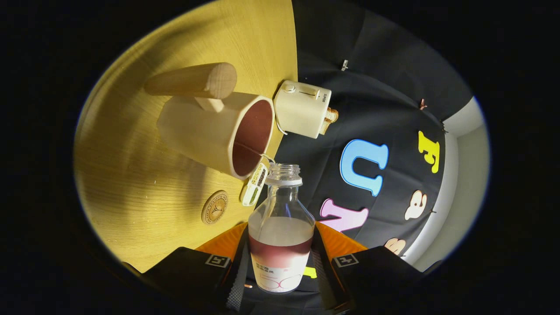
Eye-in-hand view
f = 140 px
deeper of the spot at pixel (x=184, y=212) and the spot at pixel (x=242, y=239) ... The spot at pixel (x=184, y=212).
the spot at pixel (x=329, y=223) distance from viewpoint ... 66.5 centimetres.
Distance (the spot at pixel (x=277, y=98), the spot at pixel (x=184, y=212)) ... 37.5 centimetres.
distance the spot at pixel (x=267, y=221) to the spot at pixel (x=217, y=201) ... 18.6 centimetres.
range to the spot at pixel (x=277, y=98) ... 36.1 centimetres.
